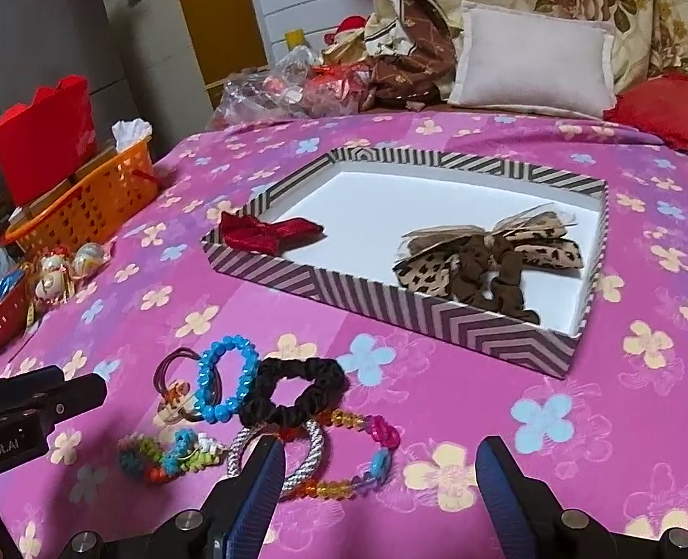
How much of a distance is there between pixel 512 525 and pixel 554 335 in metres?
0.129

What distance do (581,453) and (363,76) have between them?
1.012 m

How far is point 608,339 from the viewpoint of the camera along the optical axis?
204 millimetres

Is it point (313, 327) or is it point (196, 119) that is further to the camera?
point (196, 119)

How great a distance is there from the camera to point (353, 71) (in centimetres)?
94.4

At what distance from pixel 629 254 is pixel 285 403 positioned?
304 millimetres

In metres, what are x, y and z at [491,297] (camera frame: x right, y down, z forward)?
(0.101, 0.010, 0.250)

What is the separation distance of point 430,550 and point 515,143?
1.663 ft

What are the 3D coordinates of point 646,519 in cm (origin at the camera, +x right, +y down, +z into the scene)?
(14.5, 10.8, 11.2)

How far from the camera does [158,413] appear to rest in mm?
240

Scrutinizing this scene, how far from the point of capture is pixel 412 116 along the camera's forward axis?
0.686 meters

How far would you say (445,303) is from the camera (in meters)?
0.210

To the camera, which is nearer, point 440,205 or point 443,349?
point 443,349

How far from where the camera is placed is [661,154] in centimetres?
44.0

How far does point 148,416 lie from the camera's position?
0.239 metres

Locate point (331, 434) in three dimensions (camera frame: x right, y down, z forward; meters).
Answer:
(-0.008, 0.085, 0.199)

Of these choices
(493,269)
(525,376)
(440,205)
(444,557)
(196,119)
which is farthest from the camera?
(196,119)

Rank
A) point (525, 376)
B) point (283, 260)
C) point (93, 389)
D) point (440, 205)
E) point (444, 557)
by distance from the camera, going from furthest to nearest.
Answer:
point (440, 205) → point (283, 260) → point (525, 376) → point (93, 389) → point (444, 557)

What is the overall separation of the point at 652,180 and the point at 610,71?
0.576 metres

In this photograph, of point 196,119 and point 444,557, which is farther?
point 196,119

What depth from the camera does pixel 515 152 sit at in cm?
46.6

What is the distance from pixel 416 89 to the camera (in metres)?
0.860

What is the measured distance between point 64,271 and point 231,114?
629 millimetres
